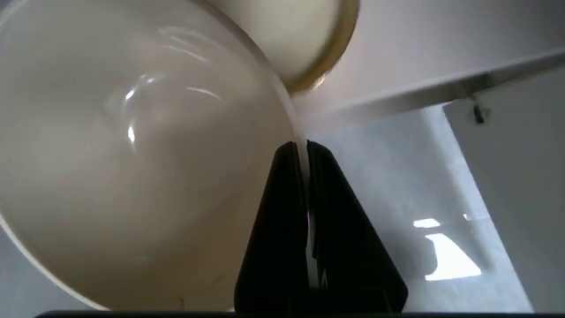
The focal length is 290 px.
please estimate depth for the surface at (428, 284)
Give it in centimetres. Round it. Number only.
63

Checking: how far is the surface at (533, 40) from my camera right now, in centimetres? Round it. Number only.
19

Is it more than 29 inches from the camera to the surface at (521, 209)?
Nope.

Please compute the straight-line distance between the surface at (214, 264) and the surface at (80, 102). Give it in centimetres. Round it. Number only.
11

